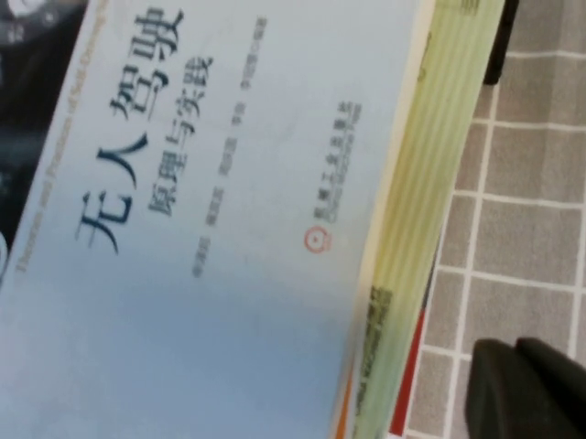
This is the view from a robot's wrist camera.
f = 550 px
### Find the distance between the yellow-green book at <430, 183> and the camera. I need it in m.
0.174 m.

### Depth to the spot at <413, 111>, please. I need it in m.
0.181 m.

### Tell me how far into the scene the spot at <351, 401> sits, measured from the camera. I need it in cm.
16.2 cm.

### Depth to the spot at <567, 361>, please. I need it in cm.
10.3 cm.

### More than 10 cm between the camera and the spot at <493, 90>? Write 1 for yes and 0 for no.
1

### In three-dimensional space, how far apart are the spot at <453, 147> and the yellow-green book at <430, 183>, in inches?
0.5 in.

